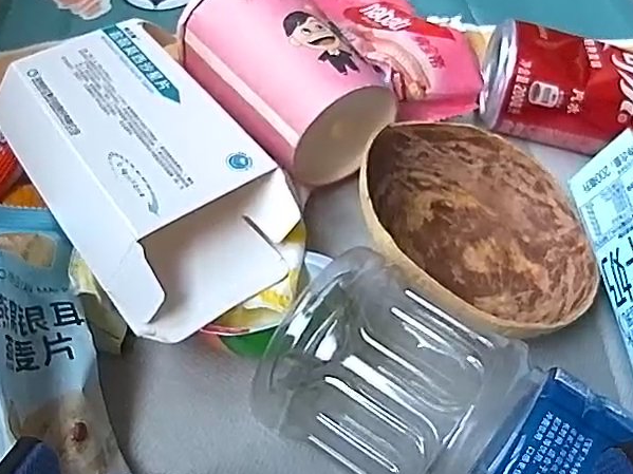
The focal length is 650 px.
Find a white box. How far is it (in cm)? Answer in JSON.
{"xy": [140, 164], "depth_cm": 22.0}
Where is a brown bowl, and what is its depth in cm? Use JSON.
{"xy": [478, 243], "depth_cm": 27.3}
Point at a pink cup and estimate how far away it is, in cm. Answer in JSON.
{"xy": [287, 79], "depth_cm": 24.3}
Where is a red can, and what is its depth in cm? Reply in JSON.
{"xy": [583, 90], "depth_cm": 27.3}
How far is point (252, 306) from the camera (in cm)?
21.5
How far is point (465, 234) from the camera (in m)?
0.27
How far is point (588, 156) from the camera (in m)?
0.31
